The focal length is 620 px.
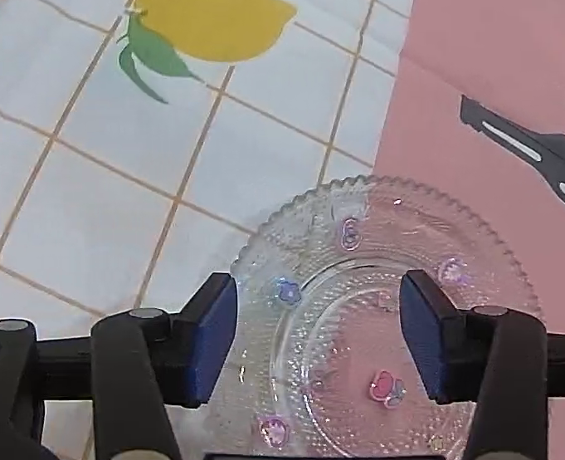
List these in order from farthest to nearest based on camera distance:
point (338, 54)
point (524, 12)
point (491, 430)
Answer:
point (524, 12), point (338, 54), point (491, 430)

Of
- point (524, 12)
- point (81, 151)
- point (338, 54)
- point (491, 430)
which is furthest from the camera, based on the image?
point (524, 12)

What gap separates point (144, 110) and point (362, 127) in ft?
0.30

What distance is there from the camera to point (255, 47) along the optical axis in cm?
24.7

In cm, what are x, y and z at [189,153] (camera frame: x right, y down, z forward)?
(-3.4, -2.8, 22.3)

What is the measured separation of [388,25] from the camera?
28.2cm

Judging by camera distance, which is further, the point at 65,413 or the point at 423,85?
the point at 423,85

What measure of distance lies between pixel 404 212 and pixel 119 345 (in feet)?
0.57

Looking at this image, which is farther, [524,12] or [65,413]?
[524,12]

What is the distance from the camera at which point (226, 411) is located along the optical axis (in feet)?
0.64

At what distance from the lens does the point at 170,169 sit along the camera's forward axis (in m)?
0.22

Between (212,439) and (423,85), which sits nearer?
(212,439)

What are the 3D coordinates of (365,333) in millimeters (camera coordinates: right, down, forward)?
(30, 39, 228)

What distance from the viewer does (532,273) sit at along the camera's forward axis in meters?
0.27

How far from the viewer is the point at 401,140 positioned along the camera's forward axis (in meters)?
0.26

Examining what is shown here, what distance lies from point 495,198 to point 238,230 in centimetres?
12.8

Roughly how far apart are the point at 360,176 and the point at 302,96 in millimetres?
41

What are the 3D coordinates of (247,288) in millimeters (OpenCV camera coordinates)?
(-12, 20, 212)

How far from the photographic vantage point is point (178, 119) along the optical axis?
0.734ft

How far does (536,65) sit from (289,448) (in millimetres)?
250

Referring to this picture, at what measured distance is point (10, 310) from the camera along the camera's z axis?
182mm

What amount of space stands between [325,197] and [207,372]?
13.3 cm

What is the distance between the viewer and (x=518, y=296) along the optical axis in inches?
10.10
